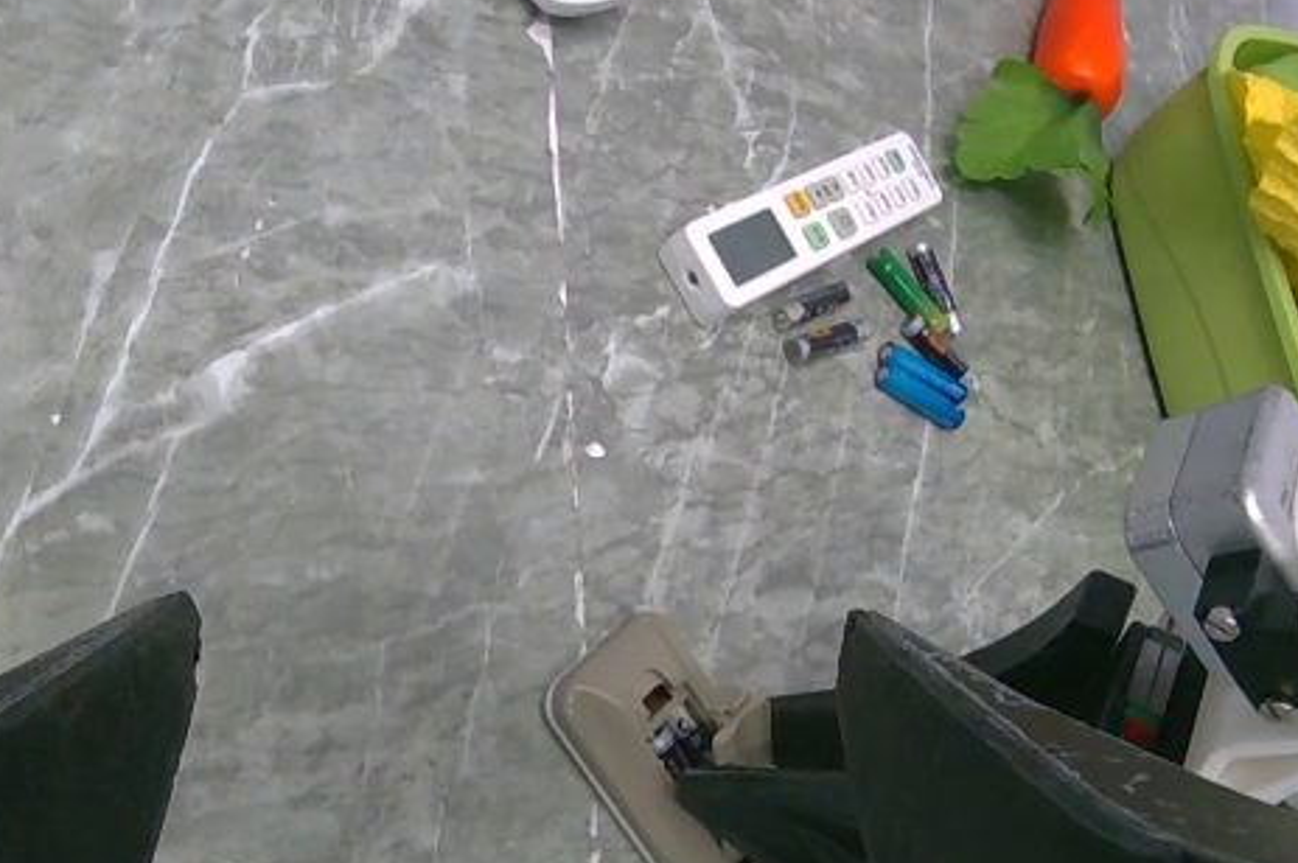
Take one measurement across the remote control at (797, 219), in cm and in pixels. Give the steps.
Real size ≈ 3.4 cm
Opposite edges: (780, 185), (821, 264)
Size in pixels = sqrt((821 - 780)^2 + (264 - 185)^2) = 89 px
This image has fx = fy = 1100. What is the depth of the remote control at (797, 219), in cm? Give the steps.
Depth = focal length * real size / size in pixels = 1100 * 3.4 / 89 = 42.0 cm
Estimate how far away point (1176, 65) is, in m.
0.660
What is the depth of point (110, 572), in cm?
28.0
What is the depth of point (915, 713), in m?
0.117
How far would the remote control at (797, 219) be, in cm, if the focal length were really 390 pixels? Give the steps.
Depth = focal length * real size / size in pixels = 390 * 3.4 / 89 = 14.9 cm
